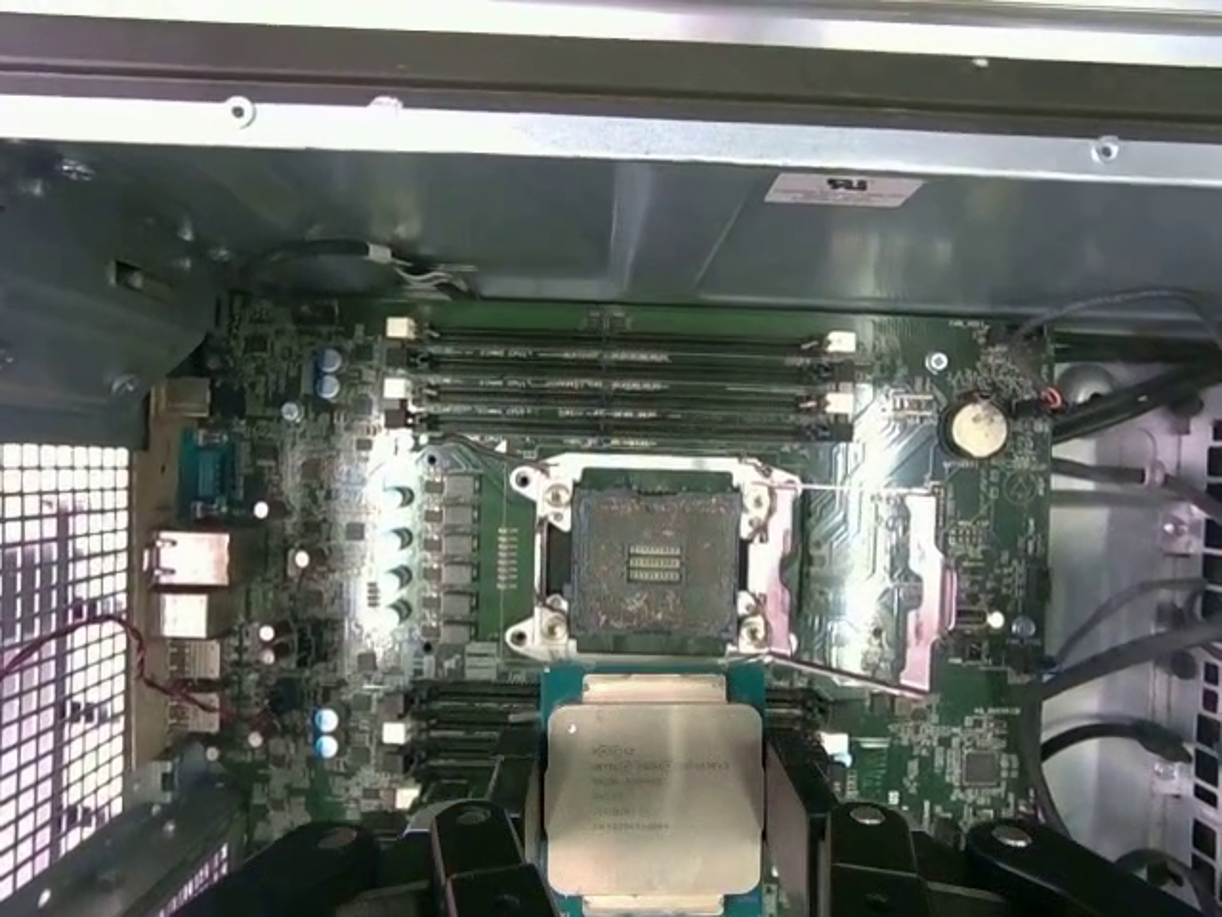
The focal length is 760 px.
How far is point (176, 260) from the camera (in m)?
0.200
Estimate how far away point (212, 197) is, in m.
0.176
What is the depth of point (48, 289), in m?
0.156
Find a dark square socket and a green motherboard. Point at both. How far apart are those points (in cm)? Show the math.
Dark square socket: at (650, 568), depth ≈ 26.8 cm
Green motherboard: at (344, 553), depth ≈ 26.9 cm
Gap across the image ≈ 10.9 cm
Depth gap = 26.9 - 26.8 = 0.1 cm
Distance = sqrt(gap across the image^2 + depth gap^2) = sqrt(10.9^2 + 0.1^2) = 10.9 cm
